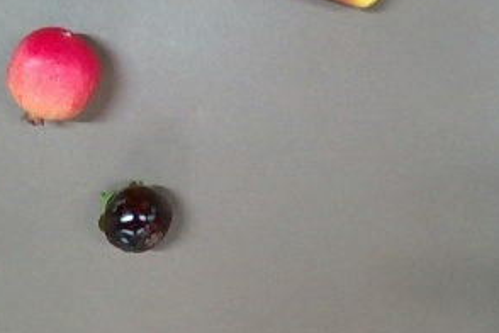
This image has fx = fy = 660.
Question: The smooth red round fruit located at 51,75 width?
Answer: 6.7 cm

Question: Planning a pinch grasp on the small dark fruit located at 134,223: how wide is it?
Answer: 6.1 cm

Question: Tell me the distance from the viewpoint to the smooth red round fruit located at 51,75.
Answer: 53.9 cm

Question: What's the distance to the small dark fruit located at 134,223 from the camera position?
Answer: 57.1 cm

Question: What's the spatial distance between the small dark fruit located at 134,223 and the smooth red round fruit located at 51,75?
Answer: 14.1 cm

